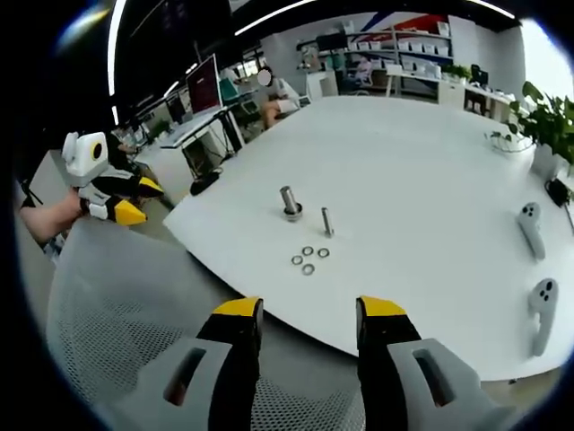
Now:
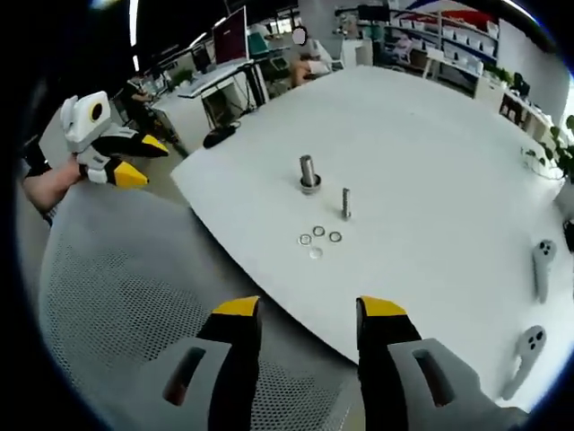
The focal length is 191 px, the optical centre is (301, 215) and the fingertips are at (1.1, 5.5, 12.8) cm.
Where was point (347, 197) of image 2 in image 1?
[327, 216]
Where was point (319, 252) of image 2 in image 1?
[311, 268]
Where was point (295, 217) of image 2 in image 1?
[283, 243]
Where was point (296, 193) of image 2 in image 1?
[281, 222]
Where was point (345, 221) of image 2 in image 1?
[330, 238]
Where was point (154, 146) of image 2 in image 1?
[151, 187]
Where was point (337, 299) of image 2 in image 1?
[335, 307]
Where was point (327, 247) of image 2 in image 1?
[318, 263]
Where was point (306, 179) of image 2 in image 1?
[288, 207]
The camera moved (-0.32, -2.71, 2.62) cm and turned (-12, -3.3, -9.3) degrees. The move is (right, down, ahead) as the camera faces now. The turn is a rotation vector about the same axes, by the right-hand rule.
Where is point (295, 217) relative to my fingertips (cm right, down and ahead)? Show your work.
Same point in image 1: (283, 243)
Lens distortion: small
With the camera's turn undone = (283, 243) rotated by (12, 3.3, 9.3) degrees = (293, 201)
Disparity in y = 201 - 217 = -16 px
Pixels from centre = 201 - 215 = -14 px
Depth = (focal length · move down - pixels from centre · move ahead) / disparity = (191 · (-2.71) - (-14) · 2.62) / (-16) = (-517.61 - (-36.68)) / (-16) = -480.93 / (-16) = 30.1 cm
Right of the camera = (x - centre x) · depth / focal length = (295 - 301) · 30.1 / 191 = -0.9 cm
Down from the camera = (y - centre y) · depth / focal length = (217 - 215) · 30.1 / 191 = 0.3 cm
Offset = (right, down, depth) - fingertips = (-0.9, 0.3, 30.1) - (1.1, 5.5, 12.8) = (-2.0, -5.2, 17.3) cm
Would closing now pinch that exact spot? no
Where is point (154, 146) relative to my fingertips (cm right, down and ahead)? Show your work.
Same point in image 1: (151, 187)
Lens distortion: too large to triangulate
Depth by eye ≈ 19.0 cm
Right of the camera ≈ -20.1 cm
Down from the camera ≈ -9.5 cm
Offset = (right, down, depth) - fingertips = (-20.1, -9.5, 19.0) - (1.1, 5.5, 12.8) = (-21.2, -15.0, 6.2) cm
Would closing now pinch that exact spot? no
